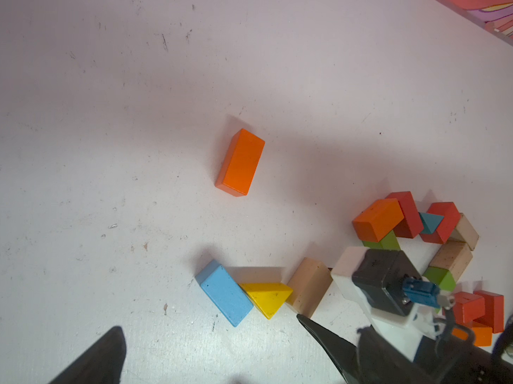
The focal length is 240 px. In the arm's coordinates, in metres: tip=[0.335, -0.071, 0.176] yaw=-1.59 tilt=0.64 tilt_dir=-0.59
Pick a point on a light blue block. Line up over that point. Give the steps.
Light blue block: pixel (221, 288)
Where the gripper would land: (179, 267)
Gap right in the image ≈ 0.035 m
Gap up in the image ≈ -0.016 m
Image right, in the arm's axes = (cos(yaw), sin(yaw)) = (cos(-1.59), sin(-1.59)) = (-0.019, -1.000)
Image up, in the arm's axes = (-sin(yaw), cos(yaw)) = (1.000, -0.019)
Move = gap right · image right + gap up · image up = 0.035 · (-0.019, -1.000) + (-0.016) · (1.000, -0.019) = (-0.017, -0.035) m
New position = tip + move = (0.335, -0.071) + (-0.017, -0.035) = (0.318, -0.106) m
Length of the move = √((-0.017)² + (-0.035)²) = 0.039 m
Lined up to begin with (within 0.02 m)? 0.039 ≥ 0.02, so no
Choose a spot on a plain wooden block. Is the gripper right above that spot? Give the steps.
Plain wooden block: pixel (310, 281)
Where the gripper would land: (179, 267)
Gap right in the image ≈ 0.140 m
Gap up in the image ≈ -0.018 m
Image right, in the arm's axes = (cos(yaw), sin(yaw)) = (cos(-1.59), sin(-1.59)) = (-0.019, -1.000)
Image up, in the arm's axes = (-sin(yaw), cos(yaw)) = (1.000, -0.019)
Move = gap right · image right + gap up · image up = 0.140 · (-0.019, -1.000) + (-0.018) · (1.000, -0.019) = (-0.021, -0.140) m
New position = tip + move = (0.335, -0.071) + (-0.021, -0.140) = (0.314, -0.211) m
Length of the move = √((-0.021)² + (-0.140)²) = 0.142 m
Lined up (within 0.02 m)? 0.142 ≥ 0.02, so no
